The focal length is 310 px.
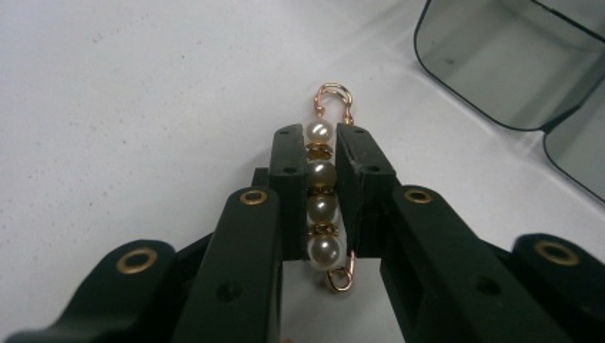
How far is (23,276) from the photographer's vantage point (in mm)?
94

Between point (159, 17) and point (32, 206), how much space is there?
93mm

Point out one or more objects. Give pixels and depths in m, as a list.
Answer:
- short pearl link [321,193]: 0.093 m

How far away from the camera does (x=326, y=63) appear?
133 mm

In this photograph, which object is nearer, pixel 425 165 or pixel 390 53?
pixel 425 165

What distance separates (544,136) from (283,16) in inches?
4.79

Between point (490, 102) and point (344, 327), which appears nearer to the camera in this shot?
point (344, 327)

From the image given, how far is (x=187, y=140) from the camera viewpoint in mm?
115

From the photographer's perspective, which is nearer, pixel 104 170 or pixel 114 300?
pixel 114 300

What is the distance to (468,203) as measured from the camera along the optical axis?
110 millimetres

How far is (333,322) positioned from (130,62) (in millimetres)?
127

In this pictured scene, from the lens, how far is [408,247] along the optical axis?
6.0 centimetres

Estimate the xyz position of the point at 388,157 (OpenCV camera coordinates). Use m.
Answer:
(0.032, -0.005, 0.115)

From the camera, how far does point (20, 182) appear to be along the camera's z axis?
0.348 ft

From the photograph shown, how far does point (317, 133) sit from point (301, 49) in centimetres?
5.3

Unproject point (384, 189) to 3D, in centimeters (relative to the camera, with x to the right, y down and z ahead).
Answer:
(2.0, 0.4, 7.4)

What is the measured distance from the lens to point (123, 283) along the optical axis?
0.167 ft

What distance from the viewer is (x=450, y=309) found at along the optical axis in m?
0.047
